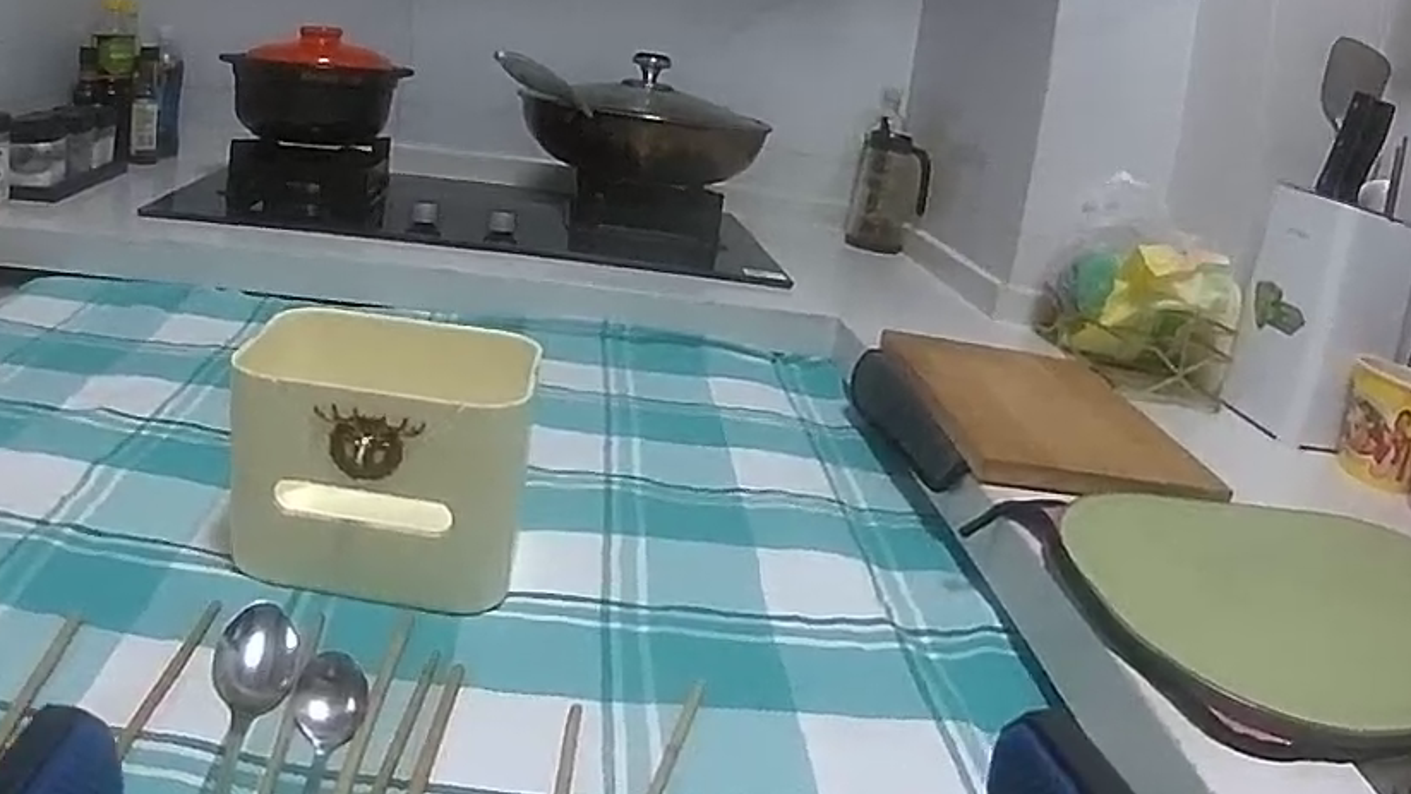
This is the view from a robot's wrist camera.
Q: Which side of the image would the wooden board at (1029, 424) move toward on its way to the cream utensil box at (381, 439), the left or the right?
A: left
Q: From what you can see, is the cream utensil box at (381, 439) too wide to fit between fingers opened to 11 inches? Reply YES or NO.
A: NO
